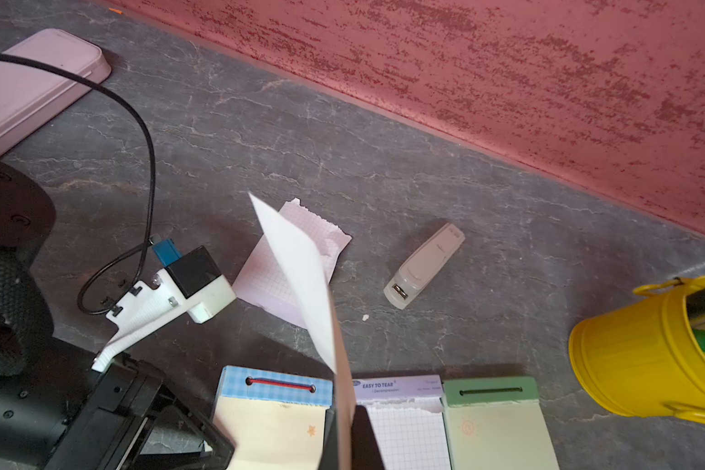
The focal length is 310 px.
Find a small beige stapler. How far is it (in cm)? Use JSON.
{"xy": [427, 265], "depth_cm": 29.9}
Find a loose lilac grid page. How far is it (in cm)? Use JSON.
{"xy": [267, 277], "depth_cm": 31.4}
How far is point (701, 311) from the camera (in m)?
0.231
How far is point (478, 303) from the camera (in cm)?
33.8
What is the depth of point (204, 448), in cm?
22.2
